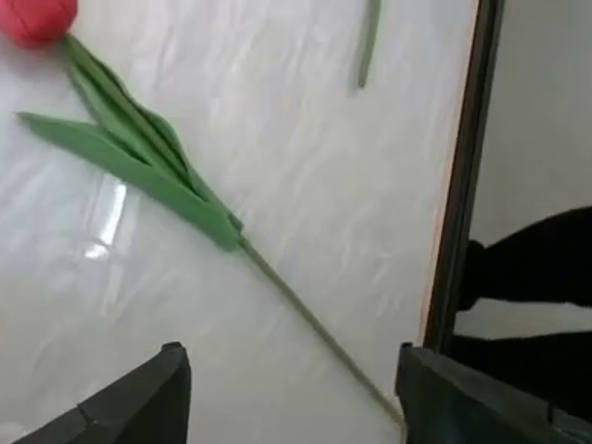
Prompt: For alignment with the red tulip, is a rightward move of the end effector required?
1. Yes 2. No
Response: 2

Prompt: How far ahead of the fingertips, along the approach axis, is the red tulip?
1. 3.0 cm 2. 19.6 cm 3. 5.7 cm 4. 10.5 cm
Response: 4

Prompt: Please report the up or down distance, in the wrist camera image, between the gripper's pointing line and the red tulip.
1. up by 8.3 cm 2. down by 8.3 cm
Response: 1

